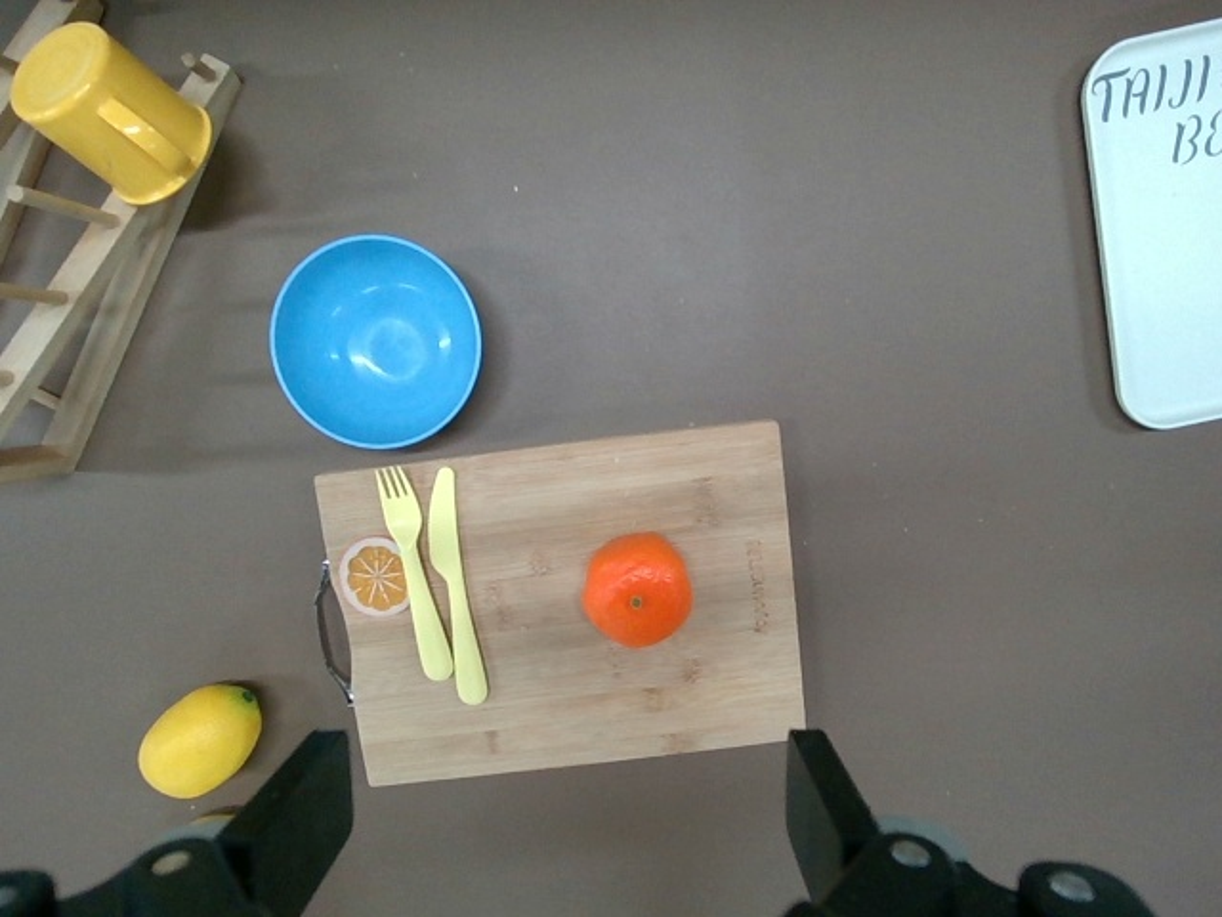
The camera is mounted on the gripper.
To fit around the smooth blue bowl, the fingers should spread 5 in.
Side to side, the width of the orange located at (638,587) is about 3 in.
The depth at the orange located at (638,587) is 18 in.
